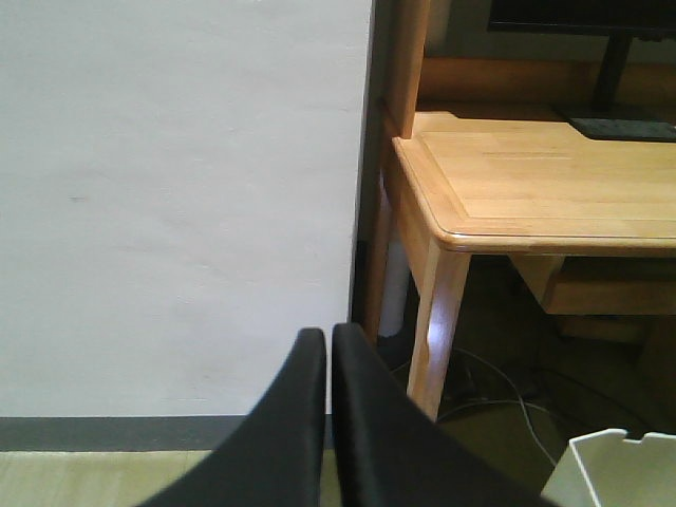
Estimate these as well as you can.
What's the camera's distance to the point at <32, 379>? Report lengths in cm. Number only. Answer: 100.5
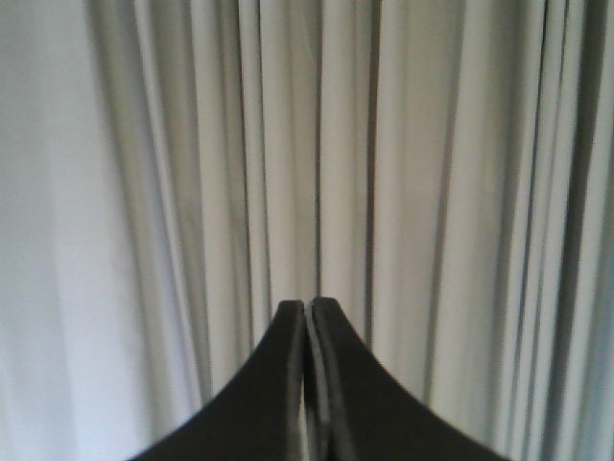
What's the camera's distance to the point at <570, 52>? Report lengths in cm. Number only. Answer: 84.8
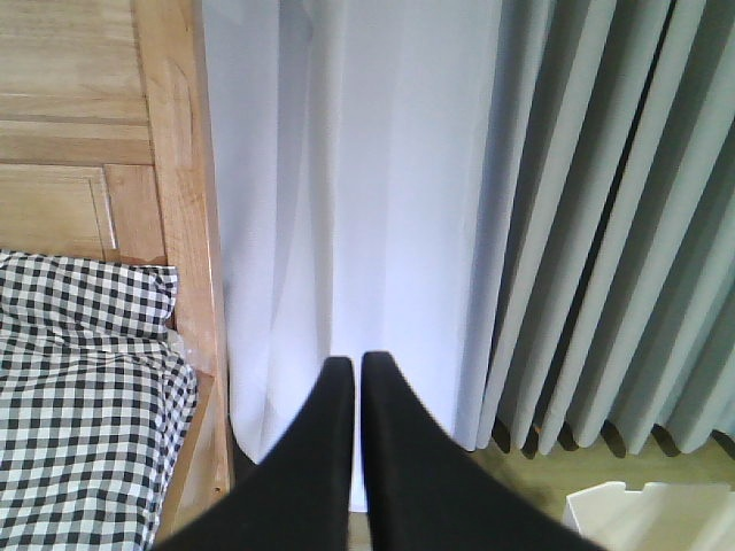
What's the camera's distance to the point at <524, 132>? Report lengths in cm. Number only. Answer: 91.4
